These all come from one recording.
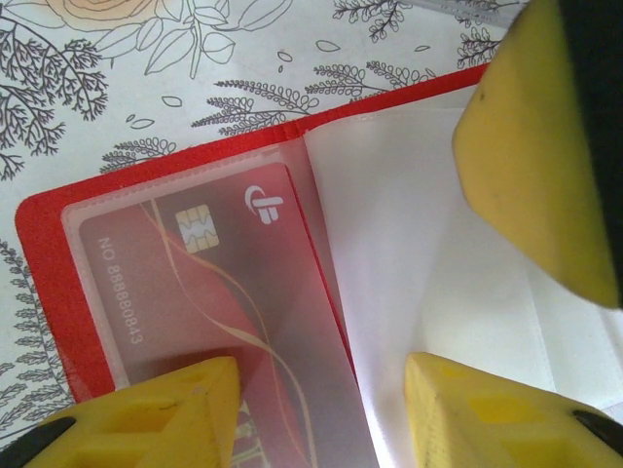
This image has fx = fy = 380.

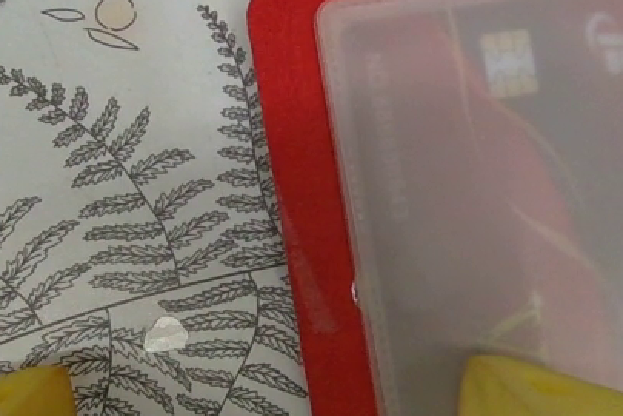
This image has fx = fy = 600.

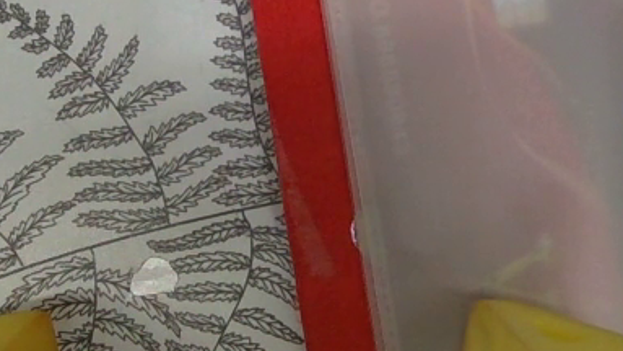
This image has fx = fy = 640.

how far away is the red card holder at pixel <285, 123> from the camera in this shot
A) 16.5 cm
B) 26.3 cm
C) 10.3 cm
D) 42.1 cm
C) 10.3 cm
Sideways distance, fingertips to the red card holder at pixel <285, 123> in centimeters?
right by 0.4 cm
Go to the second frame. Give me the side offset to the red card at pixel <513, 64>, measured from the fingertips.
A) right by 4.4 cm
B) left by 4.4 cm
A) right by 4.4 cm
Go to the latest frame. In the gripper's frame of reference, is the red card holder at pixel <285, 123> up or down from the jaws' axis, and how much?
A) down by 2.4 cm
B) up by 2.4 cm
B) up by 2.4 cm
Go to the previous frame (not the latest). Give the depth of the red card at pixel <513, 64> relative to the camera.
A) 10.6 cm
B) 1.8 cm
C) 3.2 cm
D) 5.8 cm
A) 10.6 cm
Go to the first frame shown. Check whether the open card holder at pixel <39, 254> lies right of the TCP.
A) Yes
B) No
B) No
